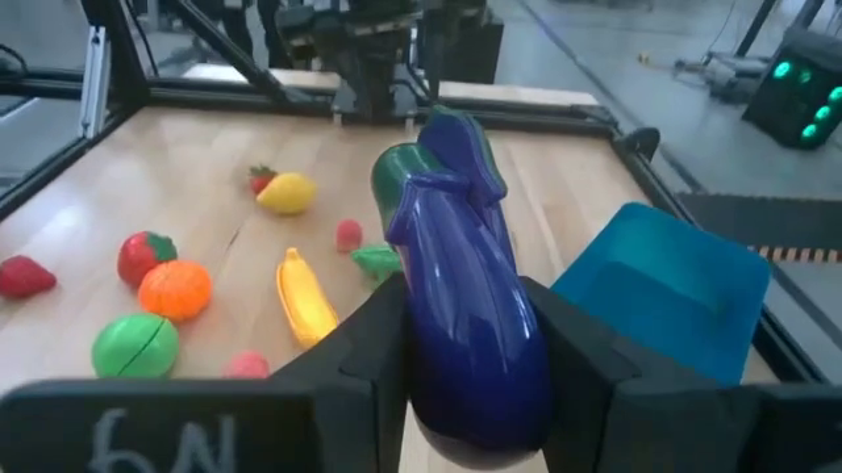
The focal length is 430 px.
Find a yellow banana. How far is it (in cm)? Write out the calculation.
Position in the image: (311, 314)
Opposite edges: (282, 307), (319, 287)
Apparent span = √((319 − 282)² + (307 − 287)²) = 42 px
Physical span ≈ 3.3 cm
Distance = focal length × physical span / apparent span = 430 × 3.3 / 42 = 33.8 cm
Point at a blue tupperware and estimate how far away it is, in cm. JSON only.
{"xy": [662, 277], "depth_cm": 42.7}
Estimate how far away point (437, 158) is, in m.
0.11
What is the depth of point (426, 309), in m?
0.08
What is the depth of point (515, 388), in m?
0.08
